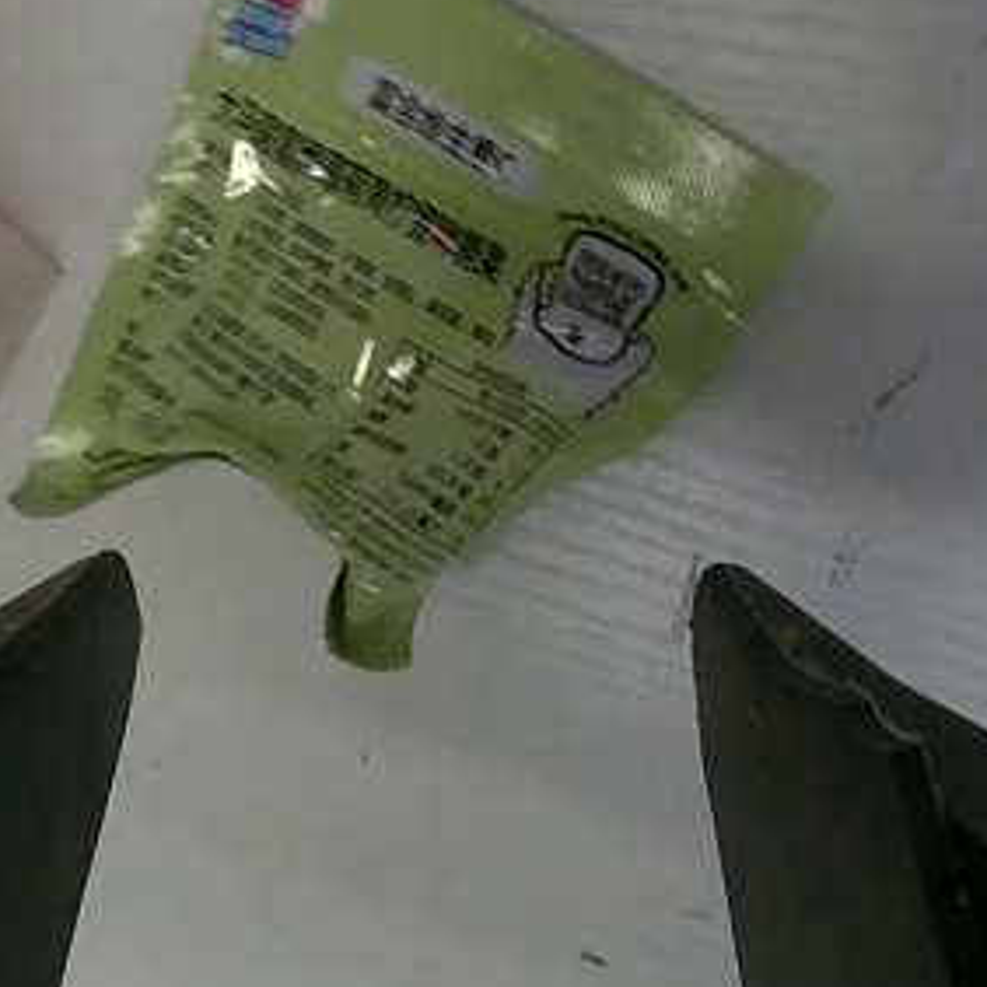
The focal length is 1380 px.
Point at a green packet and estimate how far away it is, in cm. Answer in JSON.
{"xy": [442, 253], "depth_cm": 20.1}
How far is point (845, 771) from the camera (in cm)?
9.2
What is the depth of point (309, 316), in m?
0.21
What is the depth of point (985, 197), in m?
0.18
